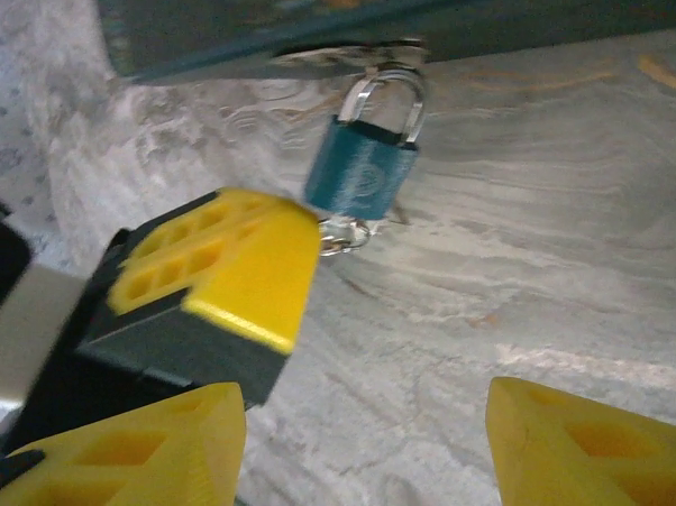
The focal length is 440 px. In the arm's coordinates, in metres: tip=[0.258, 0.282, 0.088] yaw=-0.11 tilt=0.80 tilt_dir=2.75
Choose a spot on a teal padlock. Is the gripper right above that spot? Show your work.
Teal padlock: at (359, 175)
Spot straight below the gripper: (516, 306)
Gap right in the image ~ -0.027 m
Gap up in the image ~ 0.044 m
Image right, in the arm's axes = (cos(yaw), sin(yaw)) = (cos(-0.11), sin(-0.11)) = (0.994, -0.110)
Image up, in the arm's axes = (-sin(yaw), cos(yaw)) = (0.110, 0.994)
Move = gap right * image right + gap up * image up = -0.027 * (0.994, -0.110) + 0.044 * (0.110, 0.994) = (-0.022, 0.047) m
Goal = tip + move = (0.258, 0.282) + (-0.022, 0.047) = (0.236, 0.329) m
Distance to move = sqrt((-0.022)**2 + 0.047**2) = 0.052 m
Lined up (within 0.02 m)? 0.052 >= 0.02, so no
